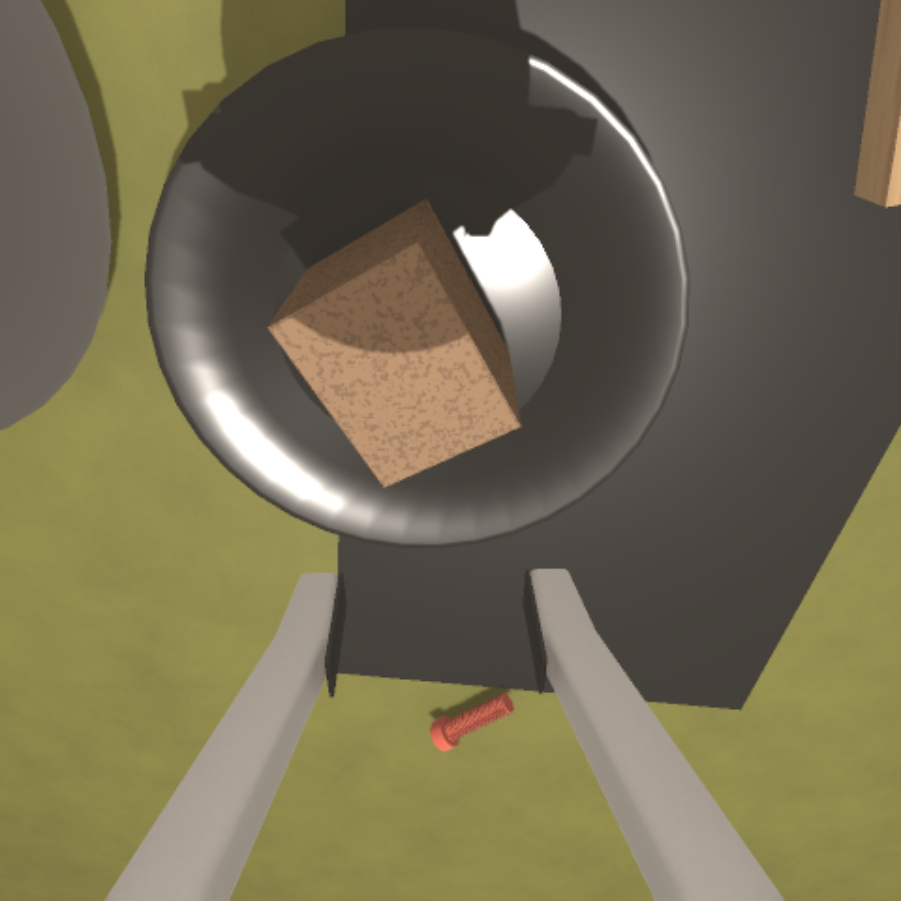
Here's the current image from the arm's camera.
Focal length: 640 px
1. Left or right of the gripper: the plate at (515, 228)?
right
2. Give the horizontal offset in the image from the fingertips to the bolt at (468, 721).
2.3 cm to the right
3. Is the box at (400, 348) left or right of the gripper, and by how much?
0.9 cm to the left
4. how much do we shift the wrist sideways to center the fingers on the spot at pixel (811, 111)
12.9 cm to the right
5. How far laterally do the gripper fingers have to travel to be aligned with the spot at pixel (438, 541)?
0.4 cm to the right
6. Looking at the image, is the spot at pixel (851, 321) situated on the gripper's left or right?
right
